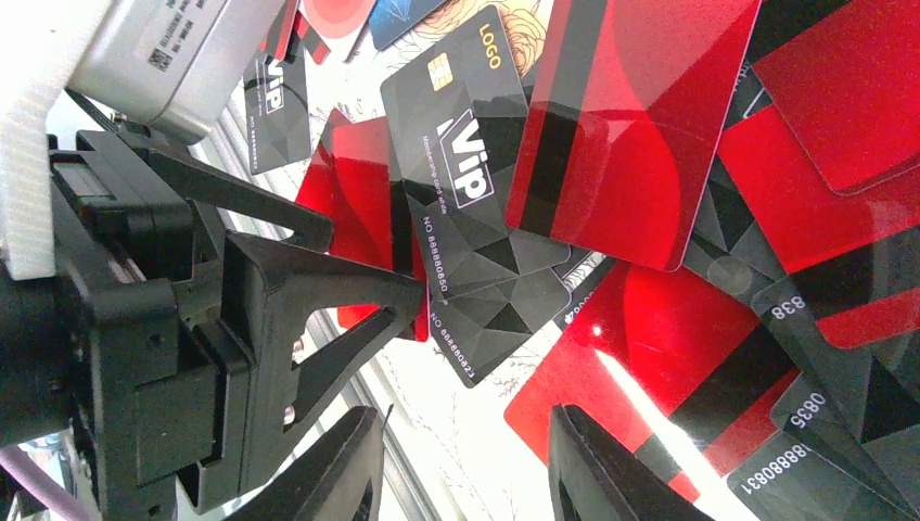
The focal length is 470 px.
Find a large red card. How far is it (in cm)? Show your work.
Pixel: (640, 62)
Opposite edges: (536, 83), (717, 138)
Size in pixels = sqrt((717 - 536)^2 + (138 - 83)^2) = 189 px
Physical size: about 5.3 cm
Distance from the camera = focal length * physical size / size in pixels = 470 * 5.3 / 189 = 13.2 cm
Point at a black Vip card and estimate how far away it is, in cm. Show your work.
Pixel: (455, 103)
Opposite edges: (433, 45), (503, 281)
Size in pixels = sqrt((503 - 433)^2 + (281 - 45)^2) = 246 px
Physical size: about 8.7 cm
Distance from the camera = focal length * physical size / size in pixels = 470 * 8.7 / 246 = 16.6 cm
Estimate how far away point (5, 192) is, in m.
0.081
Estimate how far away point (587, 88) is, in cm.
13.0
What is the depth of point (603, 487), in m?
0.061
